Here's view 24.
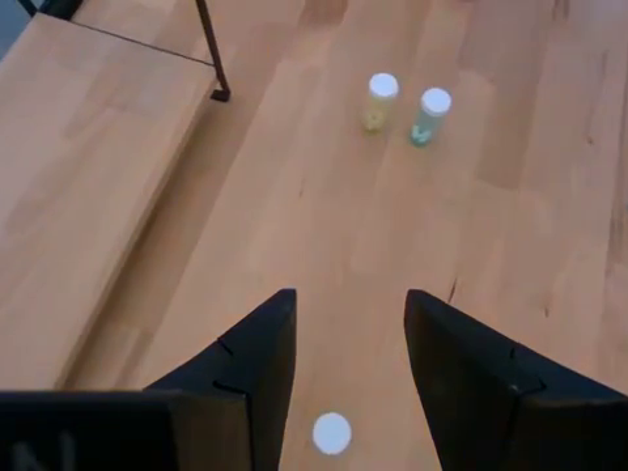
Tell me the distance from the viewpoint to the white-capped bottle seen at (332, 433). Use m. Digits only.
0.294

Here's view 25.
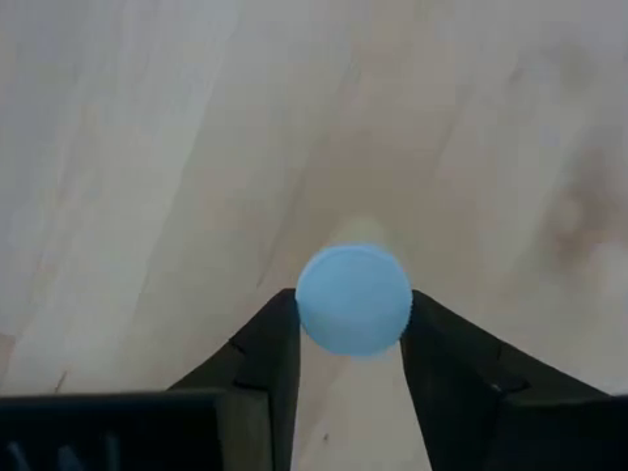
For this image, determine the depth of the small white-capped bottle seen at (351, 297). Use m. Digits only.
0.095

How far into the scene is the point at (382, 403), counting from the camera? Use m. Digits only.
0.187

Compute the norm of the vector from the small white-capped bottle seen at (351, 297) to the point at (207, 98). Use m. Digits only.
0.116

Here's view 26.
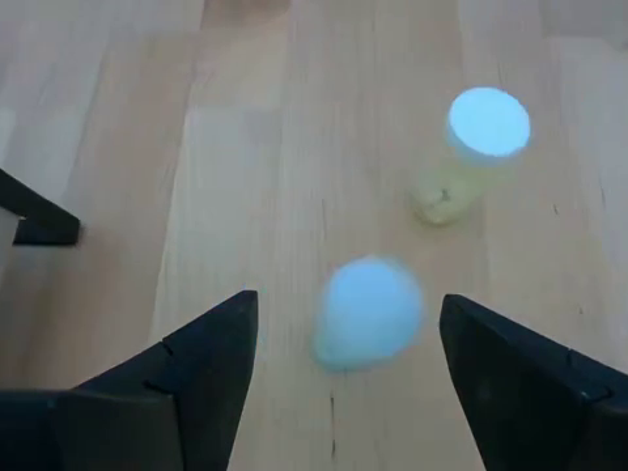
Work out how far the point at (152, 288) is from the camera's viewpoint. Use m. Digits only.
0.175

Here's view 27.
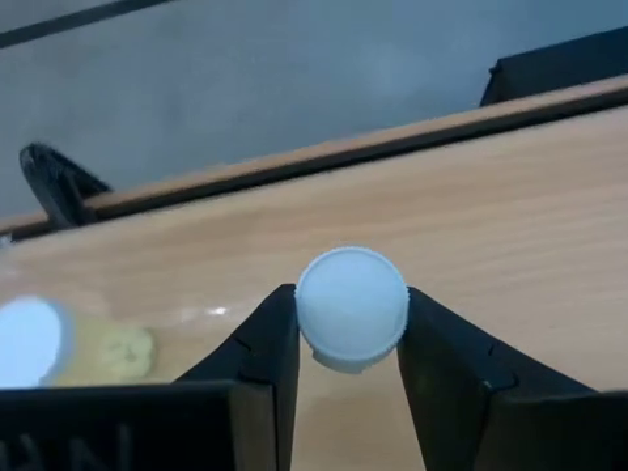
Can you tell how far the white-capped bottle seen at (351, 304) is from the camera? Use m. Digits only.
0.094

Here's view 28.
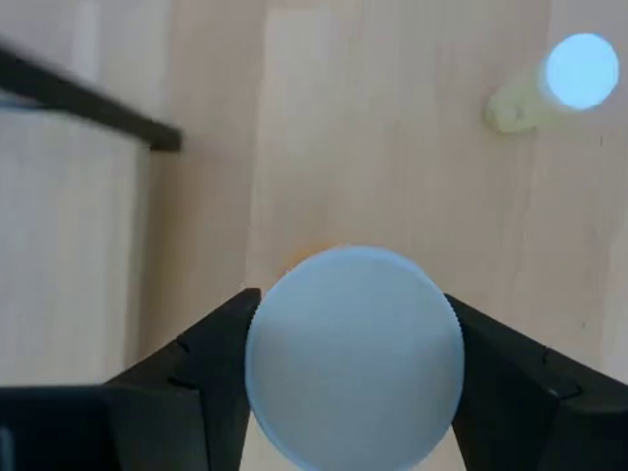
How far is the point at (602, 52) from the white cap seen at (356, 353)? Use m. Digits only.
0.146

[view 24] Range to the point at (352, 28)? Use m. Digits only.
0.490

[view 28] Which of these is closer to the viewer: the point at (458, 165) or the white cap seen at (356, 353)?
white cap seen at (356, 353)

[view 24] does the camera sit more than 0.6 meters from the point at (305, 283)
No.

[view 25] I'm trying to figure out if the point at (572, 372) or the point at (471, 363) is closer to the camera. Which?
point at (471, 363)

